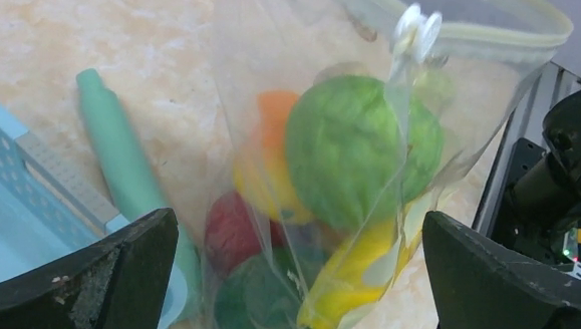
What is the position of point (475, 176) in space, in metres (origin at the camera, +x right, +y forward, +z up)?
(0.196, 0.455, -0.012)

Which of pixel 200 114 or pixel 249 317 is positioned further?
pixel 200 114

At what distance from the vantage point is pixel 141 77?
423mm

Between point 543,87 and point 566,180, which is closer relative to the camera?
point 566,180

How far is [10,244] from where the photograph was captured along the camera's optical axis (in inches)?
11.78

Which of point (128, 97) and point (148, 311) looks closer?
point (148, 311)

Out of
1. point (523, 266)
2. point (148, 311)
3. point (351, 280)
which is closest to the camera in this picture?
point (523, 266)

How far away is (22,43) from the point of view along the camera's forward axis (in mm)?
411

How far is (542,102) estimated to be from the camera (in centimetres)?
57.0

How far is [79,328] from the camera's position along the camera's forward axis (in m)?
0.086

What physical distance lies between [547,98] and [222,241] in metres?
0.520

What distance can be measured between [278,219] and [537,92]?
521mm

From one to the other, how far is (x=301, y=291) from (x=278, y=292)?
0.018 meters

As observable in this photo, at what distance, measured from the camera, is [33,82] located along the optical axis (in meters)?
0.387

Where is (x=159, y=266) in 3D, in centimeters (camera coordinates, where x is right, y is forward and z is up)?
(-4.0, 13.4, -3.1)

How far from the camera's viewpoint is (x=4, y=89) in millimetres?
375

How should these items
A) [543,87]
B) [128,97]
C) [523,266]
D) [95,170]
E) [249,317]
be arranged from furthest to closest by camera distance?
1. [543,87]
2. [128,97]
3. [95,170]
4. [249,317]
5. [523,266]

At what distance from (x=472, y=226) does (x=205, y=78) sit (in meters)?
0.303

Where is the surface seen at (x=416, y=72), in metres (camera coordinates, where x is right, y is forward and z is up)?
(0.040, 0.136, 0.029)

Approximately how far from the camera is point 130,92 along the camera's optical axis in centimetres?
40.8

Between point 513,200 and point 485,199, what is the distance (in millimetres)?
26

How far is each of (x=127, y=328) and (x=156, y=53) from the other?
1.260 ft

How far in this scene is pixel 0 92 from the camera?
372 millimetres
